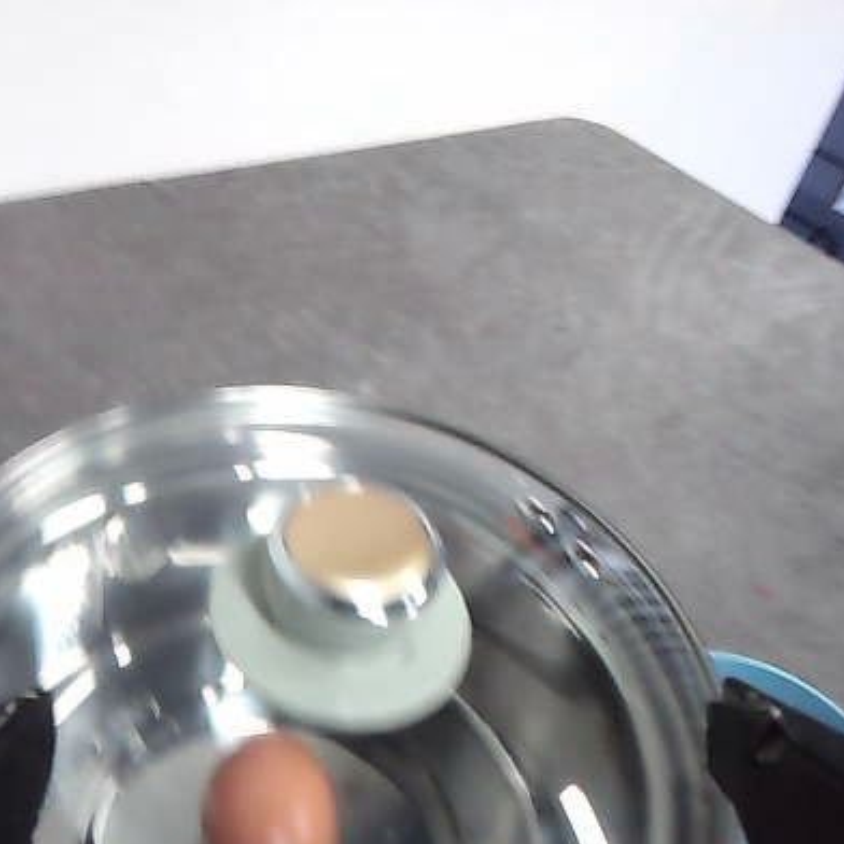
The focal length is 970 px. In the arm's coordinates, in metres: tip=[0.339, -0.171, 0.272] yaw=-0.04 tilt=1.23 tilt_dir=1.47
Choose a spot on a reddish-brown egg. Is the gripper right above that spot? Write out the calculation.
Reddish-brown egg: at (270, 819)
Going straight down, the gripper lands: below the image
Gap right in the image ≈ -0.008 m
Gap up in the image ≈ 0.089 m
Image right, in the arm's axes = (cos(yaw), sin(yaw)) = (cos(-0.04), sin(-0.04)) = (0.999, -0.040)
Image up, in the arm's axes = (-sin(yaw), cos(yaw)) = (0.040, 0.999)
Move = gap right × image right + gap up × image up = -0.008 × (0.999, -0.040) + 0.089 × (0.040, 0.999) = (-0.004, 0.089) m
New position = tip + move = (0.339, -0.171) + (-0.004, 0.089) = (0.335, -0.082) m
Length of the move = √((-0.004)² + 0.089²) = 0.089 m
Lined up (within 0.02 m)? 0.089 ≥ 0.02, so no
